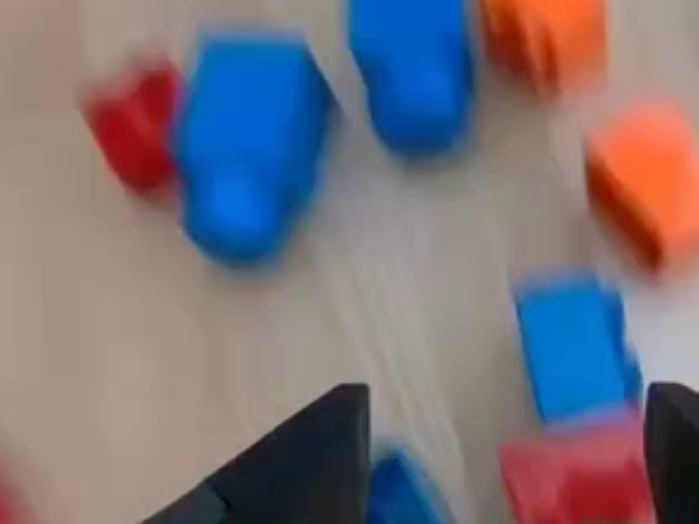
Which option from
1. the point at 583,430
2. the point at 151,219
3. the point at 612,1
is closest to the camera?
the point at 583,430

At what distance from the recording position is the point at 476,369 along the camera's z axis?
8.10 inches

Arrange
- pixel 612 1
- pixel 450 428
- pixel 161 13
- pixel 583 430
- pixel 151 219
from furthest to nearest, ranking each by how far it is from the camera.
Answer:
pixel 161 13 → pixel 151 219 → pixel 612 1 → pixel 450 428 → pixel 583 430

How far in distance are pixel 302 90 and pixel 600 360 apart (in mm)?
111

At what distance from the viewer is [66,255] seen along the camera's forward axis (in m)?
0.259

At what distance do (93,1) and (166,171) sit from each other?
0.303ft

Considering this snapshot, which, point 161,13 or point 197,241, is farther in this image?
point 161,13

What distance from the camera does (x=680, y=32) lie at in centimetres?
22.0

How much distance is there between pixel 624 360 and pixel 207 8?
0.188 meters

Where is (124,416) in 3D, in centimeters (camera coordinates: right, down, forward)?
(-6.4, 4.4, 23.3)

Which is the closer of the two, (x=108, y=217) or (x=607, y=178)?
(x=607, y=178)

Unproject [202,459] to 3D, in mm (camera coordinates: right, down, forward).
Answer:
(-40, 55, 221)

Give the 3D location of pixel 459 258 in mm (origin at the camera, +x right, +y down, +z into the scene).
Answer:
(31, -1, 218)

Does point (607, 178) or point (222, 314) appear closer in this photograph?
point (607, 178)

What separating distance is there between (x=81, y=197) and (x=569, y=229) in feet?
0.513

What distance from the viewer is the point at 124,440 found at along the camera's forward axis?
0.230 meters

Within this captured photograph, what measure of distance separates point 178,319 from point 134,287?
0.063ft

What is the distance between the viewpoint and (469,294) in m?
0.213

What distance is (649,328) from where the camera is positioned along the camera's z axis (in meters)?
0.195

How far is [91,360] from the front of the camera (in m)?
0.243

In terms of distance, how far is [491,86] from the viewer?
233mm

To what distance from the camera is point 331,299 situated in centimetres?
22.6

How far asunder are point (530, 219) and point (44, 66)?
18.3 cm
